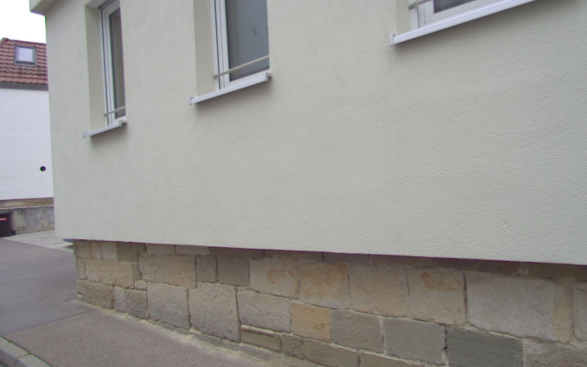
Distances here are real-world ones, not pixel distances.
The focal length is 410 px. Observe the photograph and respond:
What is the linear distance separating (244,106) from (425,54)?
136cm

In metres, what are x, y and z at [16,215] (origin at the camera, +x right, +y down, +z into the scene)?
(-10.60, 1.17, 15.50)

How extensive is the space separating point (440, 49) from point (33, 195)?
694 inches

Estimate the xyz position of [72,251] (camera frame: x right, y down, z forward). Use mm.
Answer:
(-5534, 1655, 10132)

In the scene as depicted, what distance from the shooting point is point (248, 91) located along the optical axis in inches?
117

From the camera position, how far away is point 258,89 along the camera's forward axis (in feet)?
9.59

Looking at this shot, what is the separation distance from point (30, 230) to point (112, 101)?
13.9 meters

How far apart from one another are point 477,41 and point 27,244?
14.0 meters

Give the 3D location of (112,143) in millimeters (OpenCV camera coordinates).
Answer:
(-1925, -413, 4308)

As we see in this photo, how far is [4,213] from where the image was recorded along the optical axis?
14.9 meters

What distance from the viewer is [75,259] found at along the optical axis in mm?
8841

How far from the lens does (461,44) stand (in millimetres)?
2028

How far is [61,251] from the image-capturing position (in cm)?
1028

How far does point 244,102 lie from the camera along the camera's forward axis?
301 centimetres

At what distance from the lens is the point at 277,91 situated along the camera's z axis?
2.80m

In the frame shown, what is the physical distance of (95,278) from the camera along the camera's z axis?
16.9m
